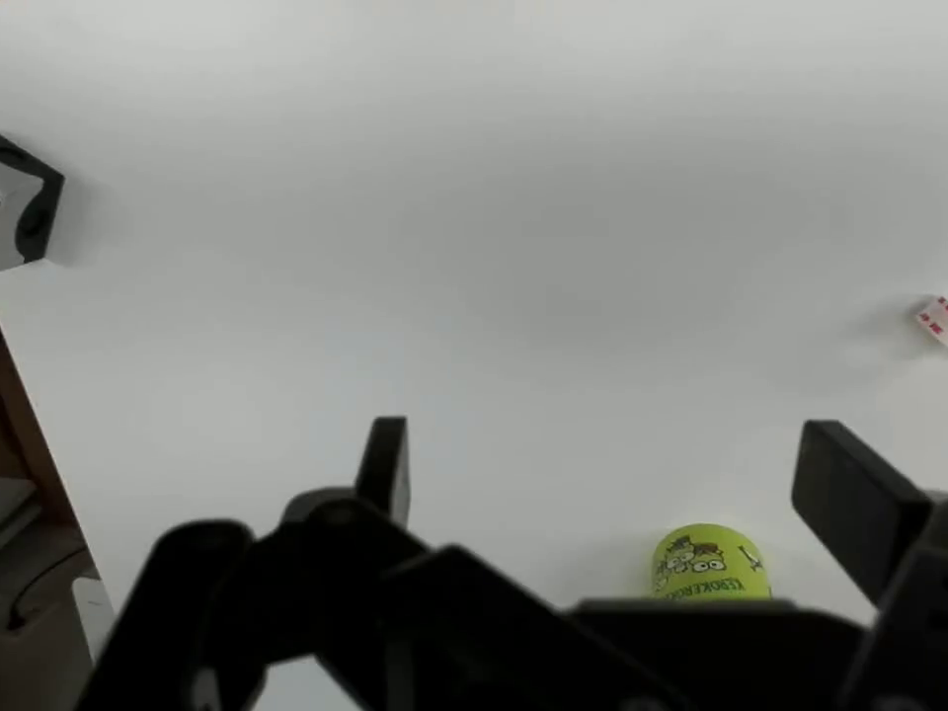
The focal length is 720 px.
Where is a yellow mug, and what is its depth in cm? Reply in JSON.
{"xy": [706, 559], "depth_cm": 50.8}
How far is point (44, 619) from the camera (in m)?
1.573
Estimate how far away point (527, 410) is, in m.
0.549
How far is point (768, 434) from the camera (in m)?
0.509
